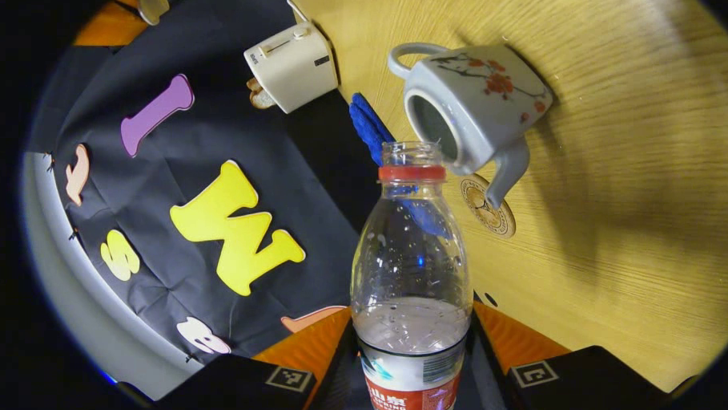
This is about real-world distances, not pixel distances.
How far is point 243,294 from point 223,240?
0.616ft

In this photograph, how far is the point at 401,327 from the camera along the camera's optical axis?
8.8cm

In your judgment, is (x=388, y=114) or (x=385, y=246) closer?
(x=385, y=246)

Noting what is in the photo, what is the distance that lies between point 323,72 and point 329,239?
43.7 cm

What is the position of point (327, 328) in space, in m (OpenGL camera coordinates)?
(-0.020, -0.064, -0.106)

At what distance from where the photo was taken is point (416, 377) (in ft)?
0.291

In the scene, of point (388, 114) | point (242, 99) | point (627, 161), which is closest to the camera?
point (627, 161)

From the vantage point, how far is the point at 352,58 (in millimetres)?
354

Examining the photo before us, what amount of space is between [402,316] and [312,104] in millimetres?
620

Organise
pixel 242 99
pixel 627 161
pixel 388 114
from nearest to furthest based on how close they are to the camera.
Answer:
pixel 627 161 < pixel 388 114 < pixel 242 99

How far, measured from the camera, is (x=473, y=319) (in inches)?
4.00

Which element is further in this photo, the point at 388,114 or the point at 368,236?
the point at 388,114

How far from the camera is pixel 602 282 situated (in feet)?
0.440

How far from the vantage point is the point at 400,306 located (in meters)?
0.089

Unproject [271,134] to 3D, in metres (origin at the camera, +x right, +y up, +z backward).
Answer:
(-0.238, 0.196, -0.596)

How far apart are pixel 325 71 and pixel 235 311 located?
0.792 metres

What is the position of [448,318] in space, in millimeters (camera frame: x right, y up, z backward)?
(31, -51, -87)

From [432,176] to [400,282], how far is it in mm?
46

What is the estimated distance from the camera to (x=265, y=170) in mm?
612

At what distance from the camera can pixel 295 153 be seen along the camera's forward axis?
60.6 centimetres

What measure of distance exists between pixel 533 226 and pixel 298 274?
0.604 meters

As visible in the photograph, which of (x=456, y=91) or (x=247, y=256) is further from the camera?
(x=247, y=256)

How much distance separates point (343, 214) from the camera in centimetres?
63.0
